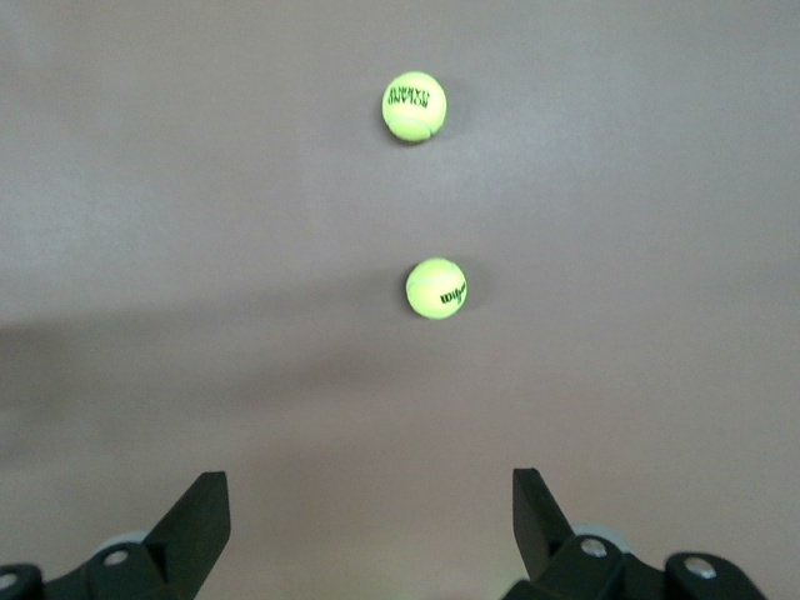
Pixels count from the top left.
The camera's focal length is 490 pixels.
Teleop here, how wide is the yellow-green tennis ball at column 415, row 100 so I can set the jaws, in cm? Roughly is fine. Something like 6 cm.
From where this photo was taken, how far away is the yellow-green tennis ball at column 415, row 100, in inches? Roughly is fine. The camera is 19 in from the yellow-green tennis ball at column 415, row 100.
